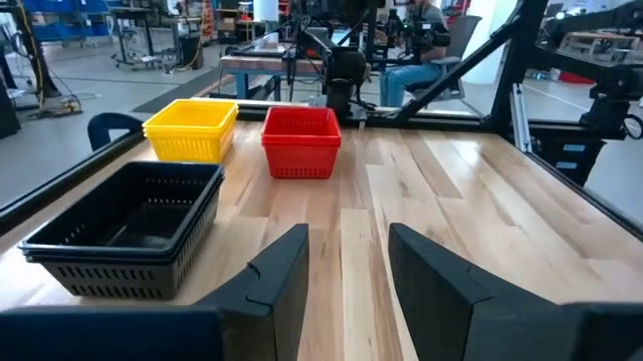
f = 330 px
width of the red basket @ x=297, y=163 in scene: 10.7 centimeters
